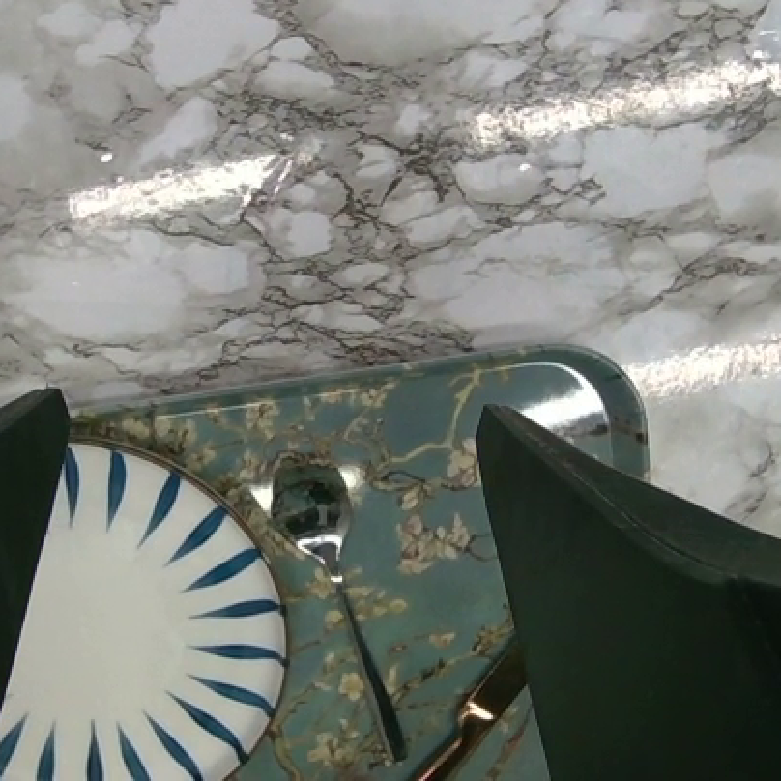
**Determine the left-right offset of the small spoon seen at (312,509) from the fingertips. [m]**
0.013 m right

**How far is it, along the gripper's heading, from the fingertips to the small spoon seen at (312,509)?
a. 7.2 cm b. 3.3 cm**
a. 7.2 cm

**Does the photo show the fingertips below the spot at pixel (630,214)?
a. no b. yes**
b. yes

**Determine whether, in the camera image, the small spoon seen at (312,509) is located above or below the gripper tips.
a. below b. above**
a. below

